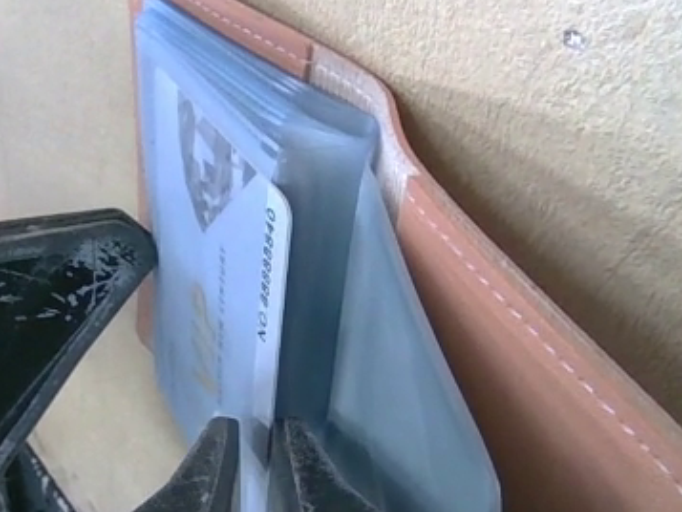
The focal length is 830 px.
The camera sees point 65,104 at a depth of 243 mm.
The estimated depth of point 159,201 from the camera is 175 mm.
In the comparison between point 335,195 and point 115,274, the closer to the camera is point 335,195.
The camera is separated from point 341,258 by 127 mm.
